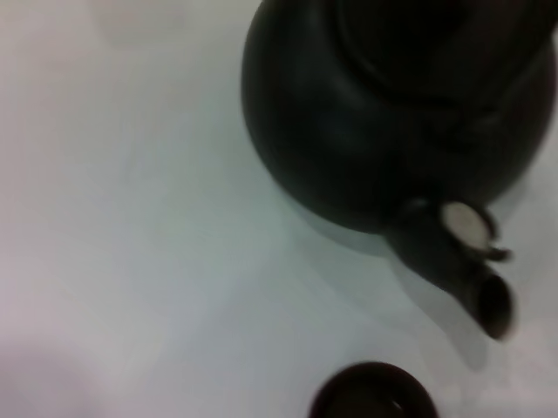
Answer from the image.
direct distance the spot at 336,352–the teapot @ 392,114 ... 11.6 cm.
distance from camera to the spot at 506,385 ... 24.6 cm.
true distance the teacup @ 372,397 to the spot at 506,385 ... 6.6 cm.
distance from camera to the teapot @ 392,114 ... 18.2 cm.
camera-to-teacup @ 372,397 distance ... 23.0 cm.
range the spot at 371,353 to the spot at 194,282 ... 8.8 cm.
